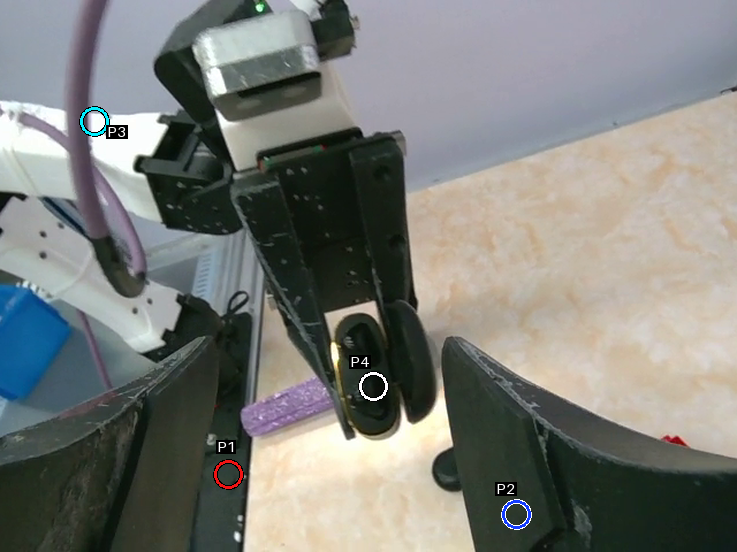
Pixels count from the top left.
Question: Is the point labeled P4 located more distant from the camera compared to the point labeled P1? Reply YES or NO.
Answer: NO

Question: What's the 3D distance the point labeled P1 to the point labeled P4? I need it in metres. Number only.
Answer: 0.445

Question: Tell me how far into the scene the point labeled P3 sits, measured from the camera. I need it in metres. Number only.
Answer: 0.335

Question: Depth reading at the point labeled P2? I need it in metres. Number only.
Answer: 0.089

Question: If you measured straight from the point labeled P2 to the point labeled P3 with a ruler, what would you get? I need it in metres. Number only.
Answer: 0.360

